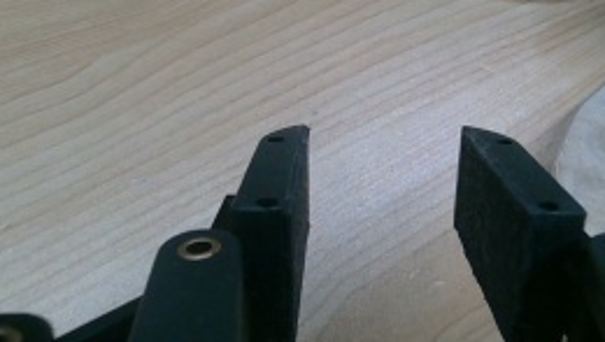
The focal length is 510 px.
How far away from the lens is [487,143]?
9.4 cm

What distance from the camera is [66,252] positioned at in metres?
0.151

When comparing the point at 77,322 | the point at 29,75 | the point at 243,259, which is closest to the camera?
the point at 243,259

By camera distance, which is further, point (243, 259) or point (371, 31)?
point (371, 31)

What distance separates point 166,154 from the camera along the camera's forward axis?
167 millimetres

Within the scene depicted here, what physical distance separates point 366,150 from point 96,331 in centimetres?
11.3

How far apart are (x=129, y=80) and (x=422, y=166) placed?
10.8 cm

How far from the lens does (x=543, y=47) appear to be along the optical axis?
0.189 m

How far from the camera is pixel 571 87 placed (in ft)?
0.586

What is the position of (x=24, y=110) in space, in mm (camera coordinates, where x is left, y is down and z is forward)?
(95, -21, 178)

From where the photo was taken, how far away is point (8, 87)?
0.602ft

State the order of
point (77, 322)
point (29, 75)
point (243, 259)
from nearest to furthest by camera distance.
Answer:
1. point (243, 259)
2. point (77, 322)
3. point (29, 75)

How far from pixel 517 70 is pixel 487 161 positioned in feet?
0.371

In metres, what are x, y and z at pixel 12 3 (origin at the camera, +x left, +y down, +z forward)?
(0.116, -0.068, 0.206)

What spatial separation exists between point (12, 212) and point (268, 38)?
10.4 centimetres

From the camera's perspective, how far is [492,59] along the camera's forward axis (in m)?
0.186

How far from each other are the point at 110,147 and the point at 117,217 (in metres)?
0.026

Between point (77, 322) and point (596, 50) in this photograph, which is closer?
point (77, 322)

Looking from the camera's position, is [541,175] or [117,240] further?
[117,240]

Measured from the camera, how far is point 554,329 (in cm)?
7.7

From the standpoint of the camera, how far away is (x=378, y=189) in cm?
15.9

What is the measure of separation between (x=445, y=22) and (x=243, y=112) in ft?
0.295

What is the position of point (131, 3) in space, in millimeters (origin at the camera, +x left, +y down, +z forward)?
(69, -68, 205)
